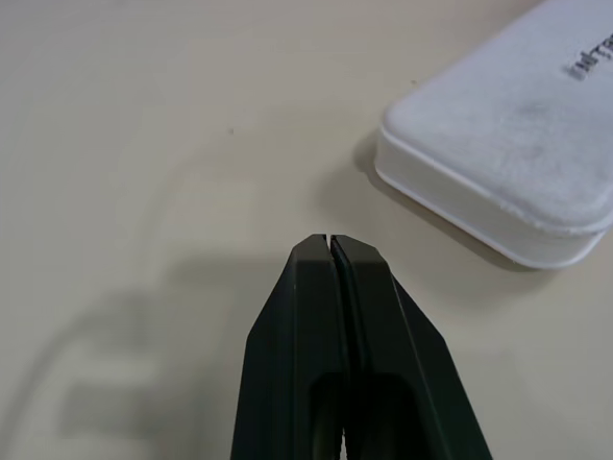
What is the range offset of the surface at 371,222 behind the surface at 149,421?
3.4 cm.
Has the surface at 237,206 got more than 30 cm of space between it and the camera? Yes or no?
No.
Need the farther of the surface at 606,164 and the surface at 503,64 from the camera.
The surface at 503,64.
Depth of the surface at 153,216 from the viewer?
16.6 cm.
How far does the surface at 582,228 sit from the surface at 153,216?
14.7 cm.
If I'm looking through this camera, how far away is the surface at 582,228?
11.1 cm.
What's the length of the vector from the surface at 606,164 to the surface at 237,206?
12.4 cm.
